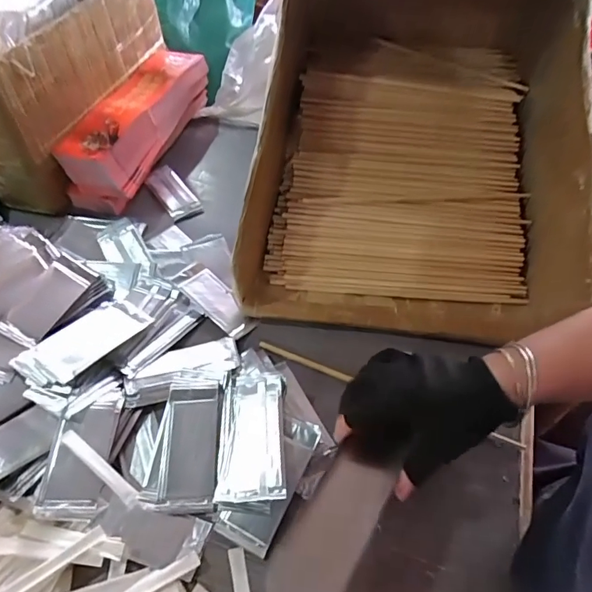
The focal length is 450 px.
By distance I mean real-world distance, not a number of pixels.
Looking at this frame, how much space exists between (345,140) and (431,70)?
0.594ft

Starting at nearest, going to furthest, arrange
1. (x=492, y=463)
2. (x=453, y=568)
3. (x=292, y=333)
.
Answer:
1. (x=453, y=568)
2. (x=492, y=463)
3. (x=292, y=333)

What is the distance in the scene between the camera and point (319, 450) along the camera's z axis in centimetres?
45.0

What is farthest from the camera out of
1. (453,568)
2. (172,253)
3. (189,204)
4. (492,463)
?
(189,204)

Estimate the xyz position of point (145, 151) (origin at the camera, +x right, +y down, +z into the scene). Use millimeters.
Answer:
(-225, -217, 679)

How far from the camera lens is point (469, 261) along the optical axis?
570mm

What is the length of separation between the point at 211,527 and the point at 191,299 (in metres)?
0.26

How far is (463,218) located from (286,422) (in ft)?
1.13

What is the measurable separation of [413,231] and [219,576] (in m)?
0.43

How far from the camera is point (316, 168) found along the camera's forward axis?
0.61 m

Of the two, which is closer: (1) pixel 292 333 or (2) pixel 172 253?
(1) pixel 292 333

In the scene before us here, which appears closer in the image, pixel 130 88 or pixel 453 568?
pixel 453 568

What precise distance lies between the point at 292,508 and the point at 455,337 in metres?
0.27

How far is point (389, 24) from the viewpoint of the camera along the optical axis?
0.75 meters

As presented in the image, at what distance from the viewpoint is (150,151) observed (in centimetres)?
68.6

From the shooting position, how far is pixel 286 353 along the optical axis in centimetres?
52.5

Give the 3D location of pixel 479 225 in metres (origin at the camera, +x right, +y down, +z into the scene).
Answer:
(0.236, -0.090, 0.581)

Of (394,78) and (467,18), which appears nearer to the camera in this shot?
(394,78)

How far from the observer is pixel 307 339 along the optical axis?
0.54 meters

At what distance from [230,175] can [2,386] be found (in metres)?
0.52

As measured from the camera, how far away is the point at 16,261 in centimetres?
52.4

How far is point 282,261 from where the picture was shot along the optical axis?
58.5cm

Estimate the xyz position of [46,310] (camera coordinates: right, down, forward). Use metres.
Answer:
(-0.287, 0.017, 0.522)
